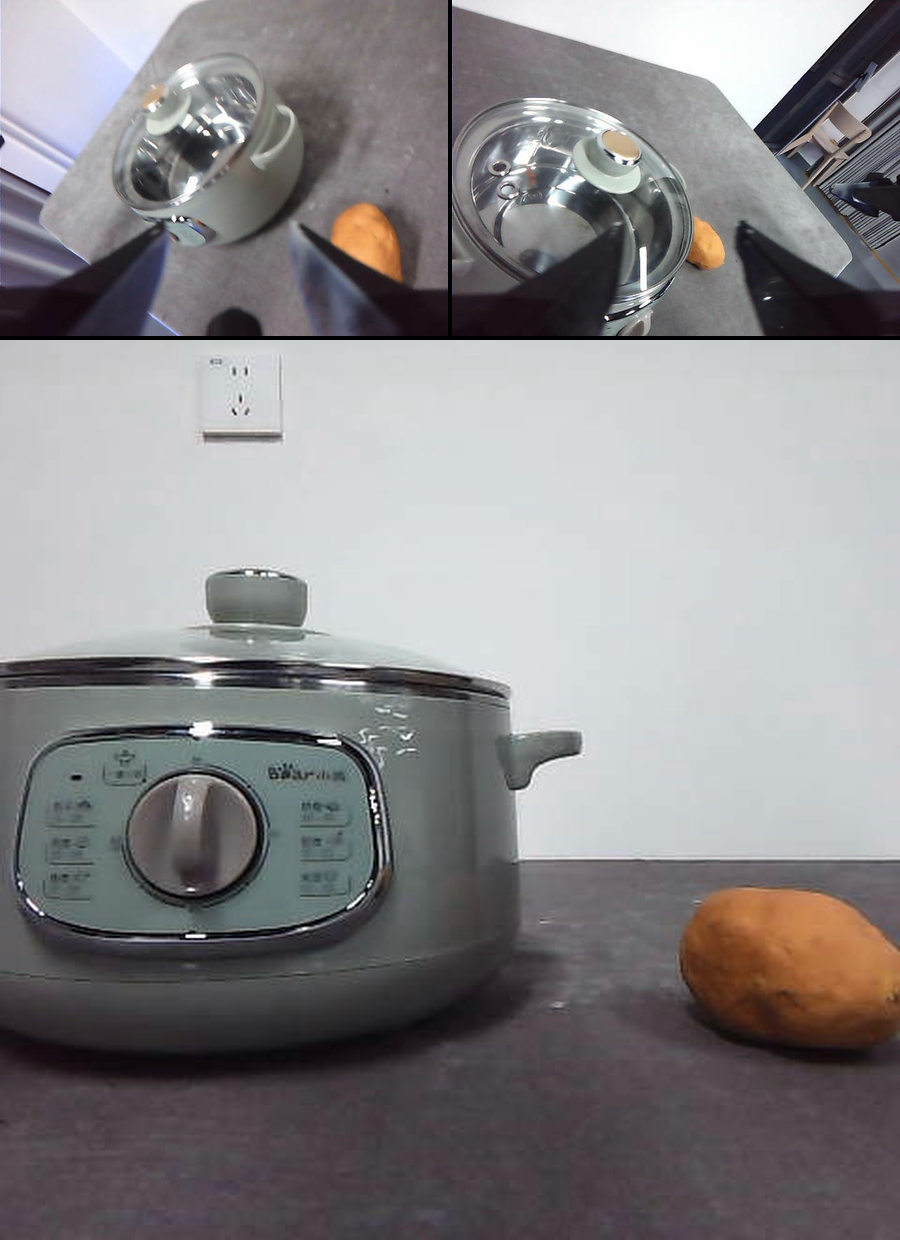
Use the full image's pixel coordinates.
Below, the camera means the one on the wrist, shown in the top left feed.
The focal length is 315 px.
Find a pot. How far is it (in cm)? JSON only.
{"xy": [218, 169], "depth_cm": 32.8}
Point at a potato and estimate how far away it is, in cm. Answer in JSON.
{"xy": [367, 238], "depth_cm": 29.3}
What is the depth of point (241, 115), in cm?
47.2
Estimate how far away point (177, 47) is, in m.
0.892
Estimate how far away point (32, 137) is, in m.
1.194
